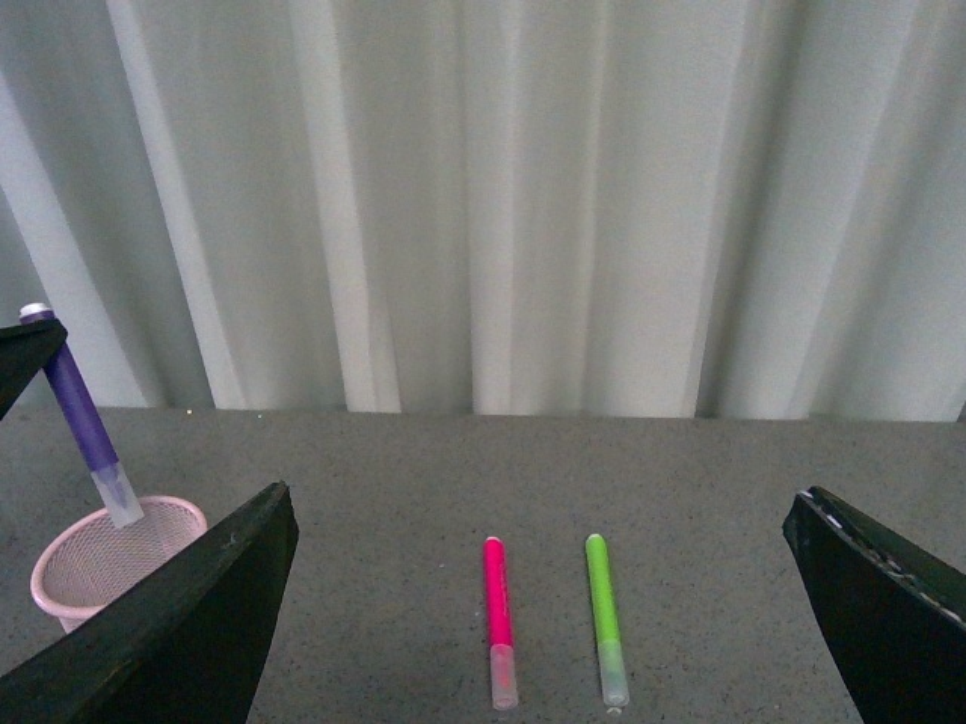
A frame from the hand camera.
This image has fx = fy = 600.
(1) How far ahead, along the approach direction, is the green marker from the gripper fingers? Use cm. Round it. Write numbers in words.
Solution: twenty-four centimetres
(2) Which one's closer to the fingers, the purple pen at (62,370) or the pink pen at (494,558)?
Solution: the purple pen
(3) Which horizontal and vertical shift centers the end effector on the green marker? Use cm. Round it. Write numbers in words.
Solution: right eight centimetres, then down twenty-eight centimetres
